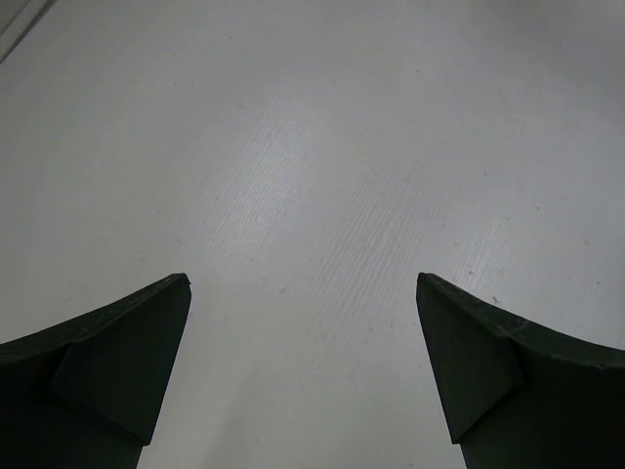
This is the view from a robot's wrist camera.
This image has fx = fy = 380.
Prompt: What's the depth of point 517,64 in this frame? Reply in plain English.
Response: Seen from the camera, point 517,64 lies at a depth of 16.7 inches.

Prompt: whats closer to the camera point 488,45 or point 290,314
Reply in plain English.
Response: Looking at point 488,45 and point 290,314, the camera sits closer to point 290,314.

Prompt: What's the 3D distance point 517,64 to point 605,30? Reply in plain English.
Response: distance from point 517,64 to point 605,30 is roughly 5.2 inches

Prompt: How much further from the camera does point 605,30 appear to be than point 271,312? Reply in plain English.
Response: With point 271,312 set to zero depth, point 605,30 sits at 4.5 inches.

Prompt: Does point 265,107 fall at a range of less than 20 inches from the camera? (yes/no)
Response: Yes

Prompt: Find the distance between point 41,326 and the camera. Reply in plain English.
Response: In this image, the depth of point 41,326 is roughly 12.2 inches.

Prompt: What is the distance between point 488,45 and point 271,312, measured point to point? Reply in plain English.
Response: In the real scene, point 488,45 and point 271,312 are separated by 14.8 inches, point to point.

